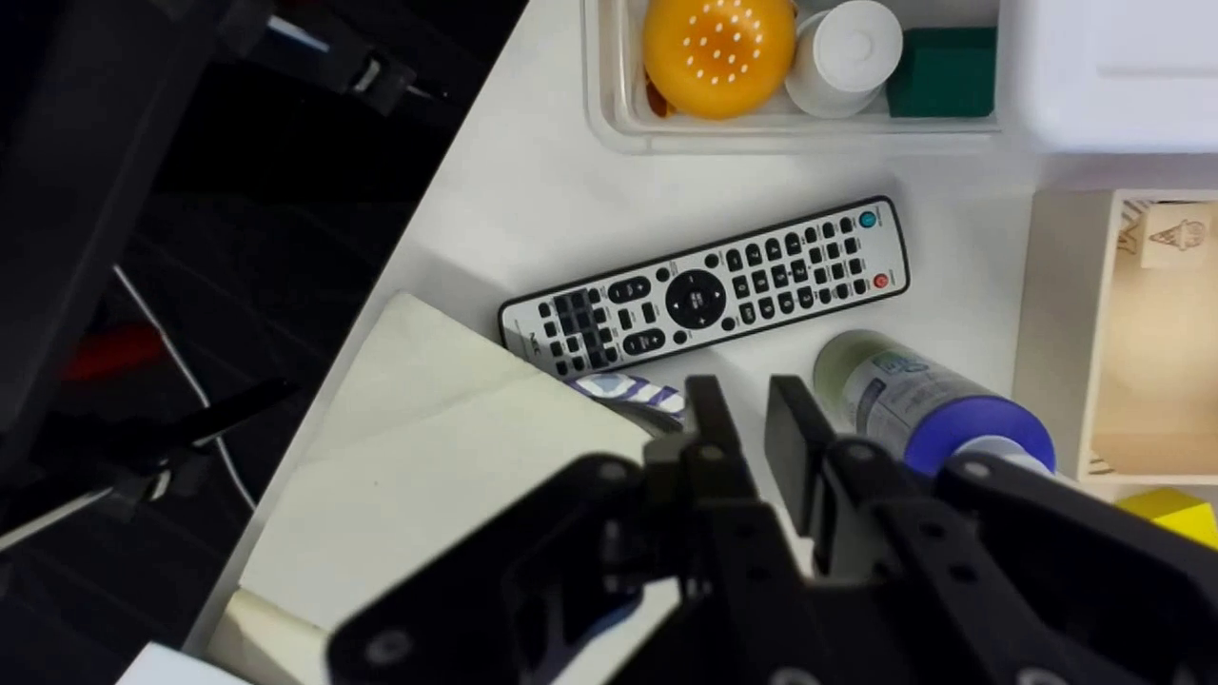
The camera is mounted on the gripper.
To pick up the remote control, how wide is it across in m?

0.050m

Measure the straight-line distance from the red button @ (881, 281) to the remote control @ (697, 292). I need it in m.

0.095m

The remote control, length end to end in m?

0.209m

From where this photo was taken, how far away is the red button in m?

0.360m

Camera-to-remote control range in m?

0.362m

